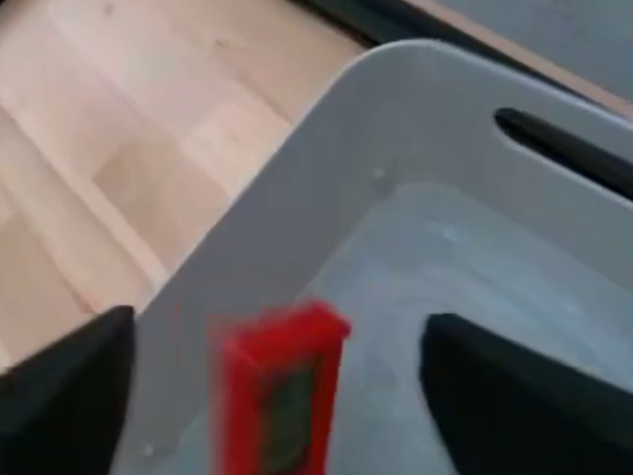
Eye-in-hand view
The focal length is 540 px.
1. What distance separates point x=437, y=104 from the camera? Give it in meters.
0.187 meters
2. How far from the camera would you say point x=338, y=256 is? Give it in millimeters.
232 millimeters
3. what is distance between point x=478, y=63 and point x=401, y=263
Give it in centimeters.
8.7 centimeters
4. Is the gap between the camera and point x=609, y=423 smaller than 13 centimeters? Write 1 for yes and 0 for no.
1
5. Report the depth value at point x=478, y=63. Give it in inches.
6.5 inches
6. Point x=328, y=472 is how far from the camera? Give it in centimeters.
20.3 centimeters
